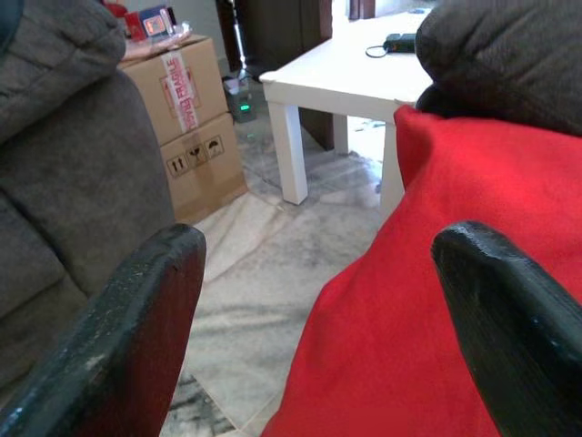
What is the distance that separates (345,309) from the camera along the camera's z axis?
1.169 feet

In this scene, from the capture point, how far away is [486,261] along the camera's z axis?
0.251 ft

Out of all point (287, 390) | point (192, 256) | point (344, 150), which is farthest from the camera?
point (344, 150)

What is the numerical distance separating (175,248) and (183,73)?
82.9 centimetres

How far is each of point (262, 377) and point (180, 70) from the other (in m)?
0.658

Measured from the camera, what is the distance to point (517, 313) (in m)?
0.065

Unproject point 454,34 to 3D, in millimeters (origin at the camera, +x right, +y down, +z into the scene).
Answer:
(133, -153, 299)

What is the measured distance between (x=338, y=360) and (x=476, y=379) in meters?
0.290

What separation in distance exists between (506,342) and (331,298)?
325 mm

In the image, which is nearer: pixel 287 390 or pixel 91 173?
pixel 287 390

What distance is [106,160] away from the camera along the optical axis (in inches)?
21.97

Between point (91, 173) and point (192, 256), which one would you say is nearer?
point (192, 256)

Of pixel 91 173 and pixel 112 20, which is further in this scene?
pixel 91 173

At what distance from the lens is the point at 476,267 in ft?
0.256

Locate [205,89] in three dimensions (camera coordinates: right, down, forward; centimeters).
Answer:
(-20.5, -30.6, 86.2)

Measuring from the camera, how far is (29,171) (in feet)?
1.619

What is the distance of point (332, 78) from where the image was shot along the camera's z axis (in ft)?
2.457

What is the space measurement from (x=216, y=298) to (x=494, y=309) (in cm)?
77.4

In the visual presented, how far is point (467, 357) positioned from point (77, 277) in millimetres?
661

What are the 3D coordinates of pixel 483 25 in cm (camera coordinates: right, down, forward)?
(14.8, -15.1, 28.3)

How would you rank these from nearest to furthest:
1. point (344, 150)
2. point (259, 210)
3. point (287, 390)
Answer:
point (287, 390) → point (259, 210) → point (344, 150)

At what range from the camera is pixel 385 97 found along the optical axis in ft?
2.138

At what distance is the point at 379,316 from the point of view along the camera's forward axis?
0.321 metres
